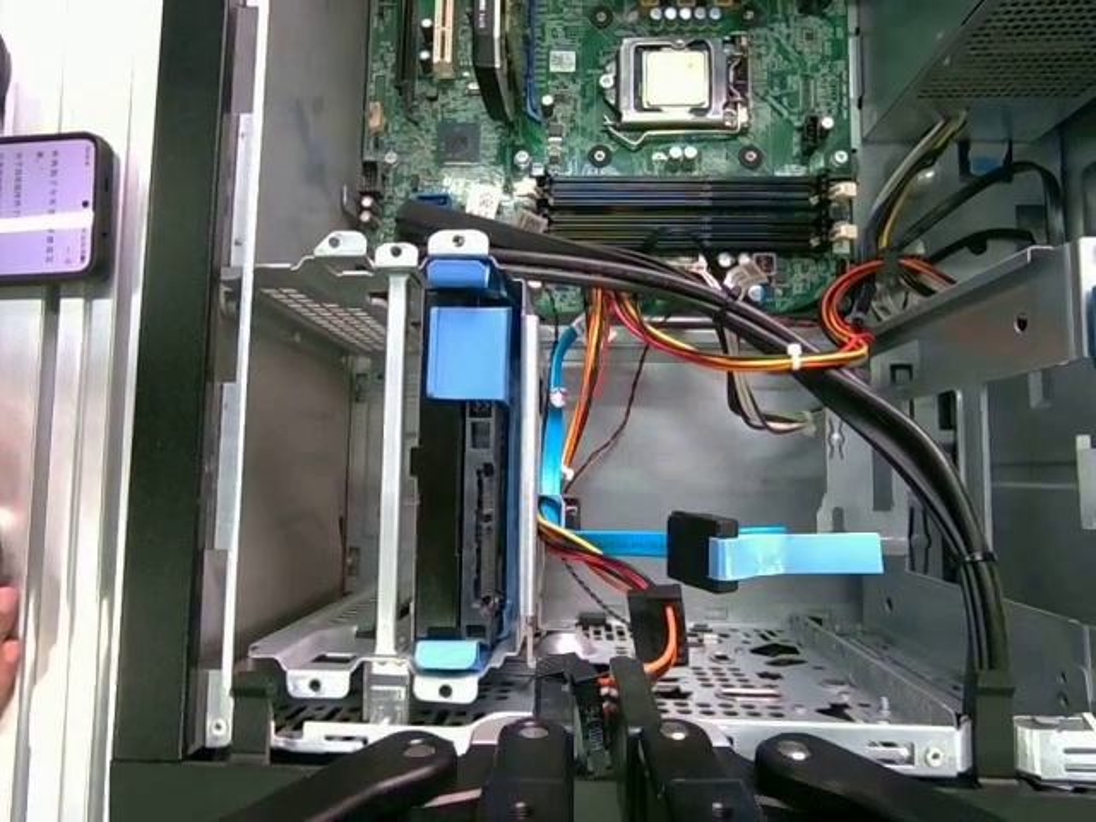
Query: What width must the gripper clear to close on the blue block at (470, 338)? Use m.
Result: Around 0.023m
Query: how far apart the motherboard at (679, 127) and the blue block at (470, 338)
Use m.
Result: Around 0.209m
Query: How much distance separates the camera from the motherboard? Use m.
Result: Around 0.335m
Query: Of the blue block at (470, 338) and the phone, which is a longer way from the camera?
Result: The phone
